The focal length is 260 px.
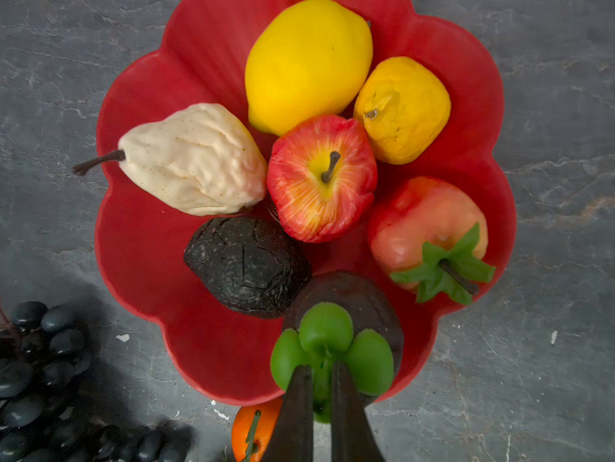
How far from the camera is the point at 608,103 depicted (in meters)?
0.174

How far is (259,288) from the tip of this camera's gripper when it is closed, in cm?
6.3

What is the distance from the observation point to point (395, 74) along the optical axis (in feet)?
0.459

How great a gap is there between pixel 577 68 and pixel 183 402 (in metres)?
0.377

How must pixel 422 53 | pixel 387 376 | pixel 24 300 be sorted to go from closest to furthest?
pixel 387 376, pixel 422 53, pixel 24 300

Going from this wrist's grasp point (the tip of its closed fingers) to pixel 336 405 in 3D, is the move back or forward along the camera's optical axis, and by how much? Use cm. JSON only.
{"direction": "back", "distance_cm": 2.3}

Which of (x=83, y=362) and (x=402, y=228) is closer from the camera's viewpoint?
(x=402, y=228)

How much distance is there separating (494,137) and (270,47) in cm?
13.2

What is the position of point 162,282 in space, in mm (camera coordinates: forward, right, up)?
(175, -95, -31)

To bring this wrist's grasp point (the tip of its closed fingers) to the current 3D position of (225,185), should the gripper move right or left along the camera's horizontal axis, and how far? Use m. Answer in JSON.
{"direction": "left", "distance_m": 0.051}

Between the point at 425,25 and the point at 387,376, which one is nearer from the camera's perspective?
the point at 387,376

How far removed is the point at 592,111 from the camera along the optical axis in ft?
0.574

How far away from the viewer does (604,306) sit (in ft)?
0.546

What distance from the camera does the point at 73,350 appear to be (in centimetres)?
19.4

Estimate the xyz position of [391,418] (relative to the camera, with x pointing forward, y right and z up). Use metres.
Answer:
(0.182, 0.061, -0.126)

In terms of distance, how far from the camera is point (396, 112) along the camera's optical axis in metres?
0.135

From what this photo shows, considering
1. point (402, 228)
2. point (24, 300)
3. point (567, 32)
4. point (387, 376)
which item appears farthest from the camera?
point (24, 300)

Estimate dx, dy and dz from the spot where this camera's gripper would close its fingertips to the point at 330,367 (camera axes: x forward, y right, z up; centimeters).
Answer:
(0.0, 0.5, 0.3)

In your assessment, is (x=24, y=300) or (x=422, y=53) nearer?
(x=422, y=53)

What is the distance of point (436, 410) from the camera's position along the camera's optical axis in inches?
7.02

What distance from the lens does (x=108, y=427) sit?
19.9 centimetres

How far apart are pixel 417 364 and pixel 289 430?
0.098 m

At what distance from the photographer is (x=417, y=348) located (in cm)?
13.9

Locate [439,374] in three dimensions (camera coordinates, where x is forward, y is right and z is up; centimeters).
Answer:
(18.0, 9.4, -9.5)

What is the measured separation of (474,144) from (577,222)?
0.107 m

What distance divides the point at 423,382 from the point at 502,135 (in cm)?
17.8

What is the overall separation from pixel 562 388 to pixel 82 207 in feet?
1.278
